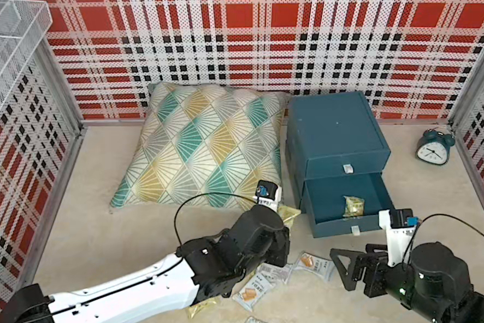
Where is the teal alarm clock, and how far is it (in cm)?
(434, 146), 109.9 cm
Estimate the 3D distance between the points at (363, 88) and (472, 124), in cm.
34.6
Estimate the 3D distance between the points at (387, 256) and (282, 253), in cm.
17.4
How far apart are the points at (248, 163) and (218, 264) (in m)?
0.397
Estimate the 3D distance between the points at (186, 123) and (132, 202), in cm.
23.1
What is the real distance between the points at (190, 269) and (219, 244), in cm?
7.8
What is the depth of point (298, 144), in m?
0.877
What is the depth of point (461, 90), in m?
1.198
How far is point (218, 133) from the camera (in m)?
0.982
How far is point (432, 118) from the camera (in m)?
1.277
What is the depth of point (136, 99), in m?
1.242
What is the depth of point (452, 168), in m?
1.118
